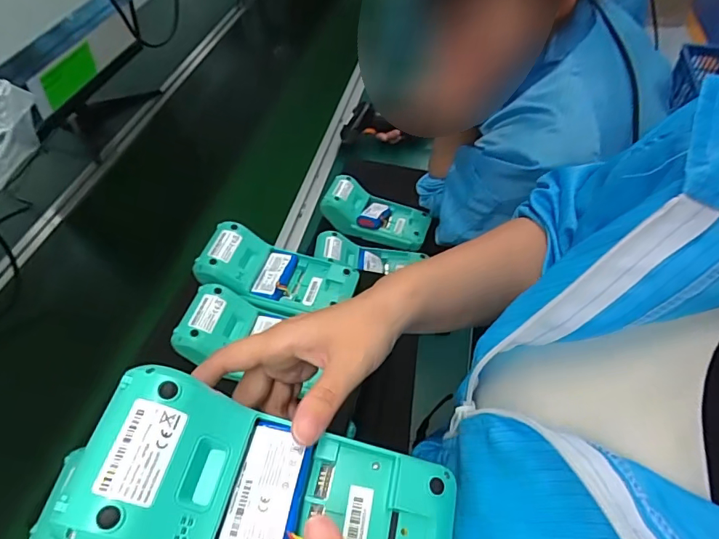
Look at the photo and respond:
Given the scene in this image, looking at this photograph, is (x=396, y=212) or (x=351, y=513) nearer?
(x=351, y=513)

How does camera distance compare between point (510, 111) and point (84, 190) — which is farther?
point (84, 190)

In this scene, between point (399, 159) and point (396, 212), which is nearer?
point (396, 212)

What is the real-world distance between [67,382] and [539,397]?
0.852 m

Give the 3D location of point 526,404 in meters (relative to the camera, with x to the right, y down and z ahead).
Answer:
(0.088, 0.072, 0.248)

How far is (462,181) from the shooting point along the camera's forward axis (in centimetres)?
64.7

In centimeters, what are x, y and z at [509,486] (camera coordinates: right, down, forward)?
(7.2, 10.4, 22.4)

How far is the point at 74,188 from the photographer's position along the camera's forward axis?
917 millimetres

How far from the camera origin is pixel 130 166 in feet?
3.336

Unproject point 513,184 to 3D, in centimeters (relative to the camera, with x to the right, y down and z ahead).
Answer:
(18.5, -10.2, 56.3)

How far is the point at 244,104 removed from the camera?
5.802ft

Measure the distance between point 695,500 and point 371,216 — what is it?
0.625m

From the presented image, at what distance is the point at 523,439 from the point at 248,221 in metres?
1.088

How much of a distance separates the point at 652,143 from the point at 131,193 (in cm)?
102.7

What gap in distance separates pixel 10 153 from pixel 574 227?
348 millimetres

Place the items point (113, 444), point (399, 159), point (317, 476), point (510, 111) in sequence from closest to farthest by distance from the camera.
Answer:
point (113, 444) → point (317, 476) → point (510, 111) → point (399, 159)

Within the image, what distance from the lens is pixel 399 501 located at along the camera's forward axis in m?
0.235

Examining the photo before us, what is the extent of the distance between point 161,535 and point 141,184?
3.276 ft

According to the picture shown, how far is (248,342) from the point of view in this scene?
270mm

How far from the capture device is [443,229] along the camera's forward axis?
2.339ft

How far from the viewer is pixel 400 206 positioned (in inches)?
30.74

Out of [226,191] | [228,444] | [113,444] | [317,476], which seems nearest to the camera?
[113,444]

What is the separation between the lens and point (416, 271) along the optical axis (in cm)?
32.3
